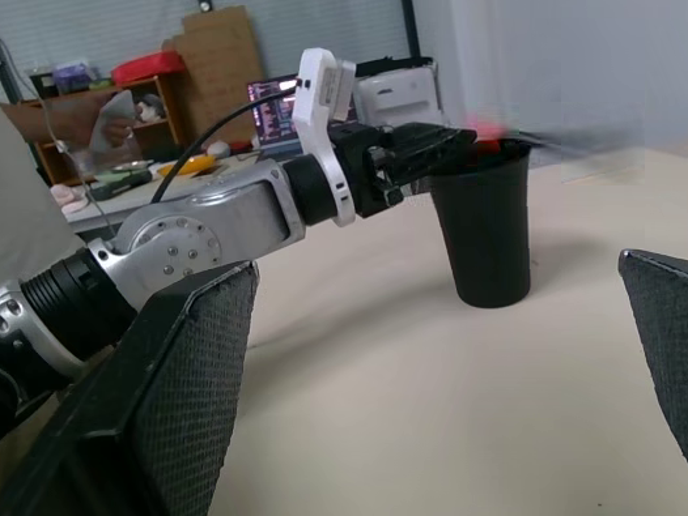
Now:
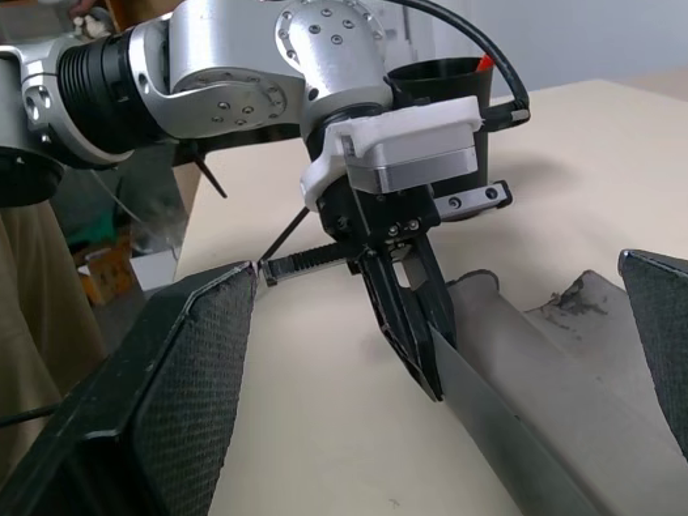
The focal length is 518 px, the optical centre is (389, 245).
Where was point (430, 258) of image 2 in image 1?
moved
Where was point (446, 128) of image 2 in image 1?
moved
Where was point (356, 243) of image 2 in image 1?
moved
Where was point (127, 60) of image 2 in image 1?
moved
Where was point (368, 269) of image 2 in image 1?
moved
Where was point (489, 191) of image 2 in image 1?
moved
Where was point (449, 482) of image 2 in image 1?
out of view
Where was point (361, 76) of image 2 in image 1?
moved
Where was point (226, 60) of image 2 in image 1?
moved
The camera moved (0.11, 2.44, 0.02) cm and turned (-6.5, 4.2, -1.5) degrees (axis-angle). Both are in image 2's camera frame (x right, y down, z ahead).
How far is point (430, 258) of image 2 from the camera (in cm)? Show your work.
In image 1: it moved, so can't triangulate
Estimated depth: about 25.0 cm
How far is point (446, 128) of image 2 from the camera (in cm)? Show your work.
In image 1: it moved, so can't triangulate
Estimated depth: about 19.5 cm
